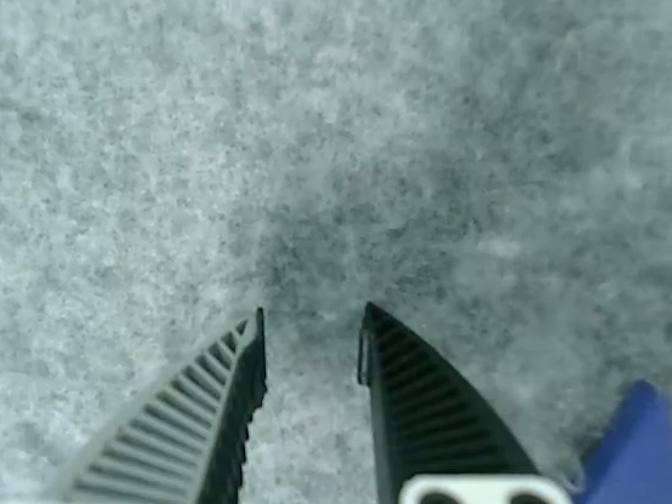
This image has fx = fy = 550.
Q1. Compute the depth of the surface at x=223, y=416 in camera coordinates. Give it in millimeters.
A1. Estimated at 91 mm.

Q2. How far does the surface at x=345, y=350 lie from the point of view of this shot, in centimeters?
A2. The depth is 12.4 cm.

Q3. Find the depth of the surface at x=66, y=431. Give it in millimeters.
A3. It's roughly 131 mm from the lens.

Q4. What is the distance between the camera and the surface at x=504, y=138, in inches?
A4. I'd estimate 4.4 in.

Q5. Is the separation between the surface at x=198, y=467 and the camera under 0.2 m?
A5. Yes

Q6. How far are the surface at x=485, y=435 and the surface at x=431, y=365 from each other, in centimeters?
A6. About 1.9 cm apart.

